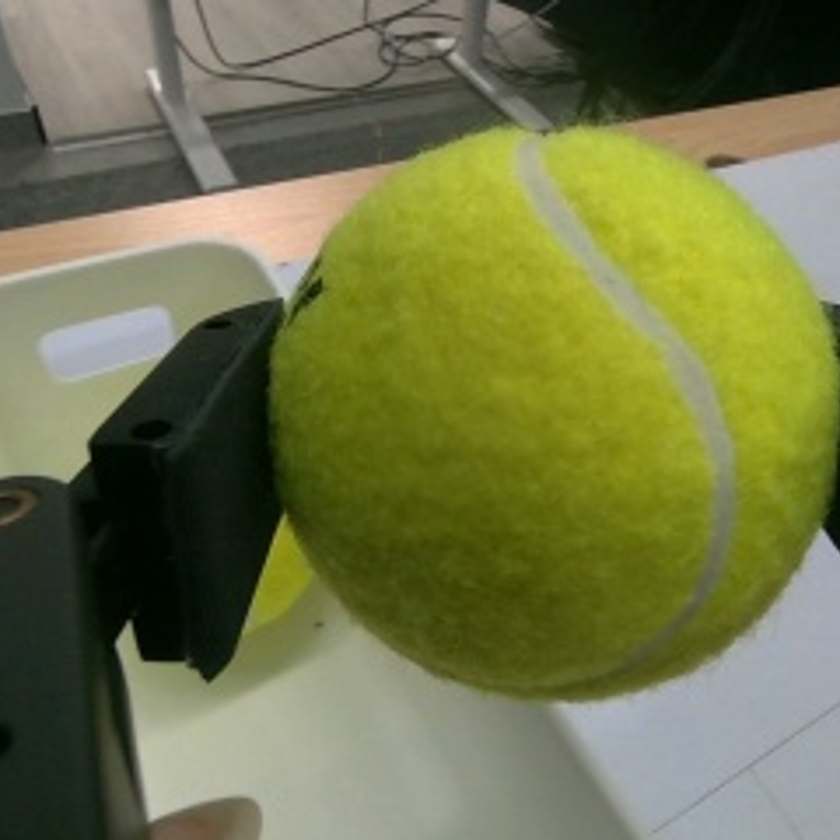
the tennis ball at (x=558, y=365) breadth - 6.6 centimetres
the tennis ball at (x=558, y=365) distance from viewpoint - 7.3 centimetres
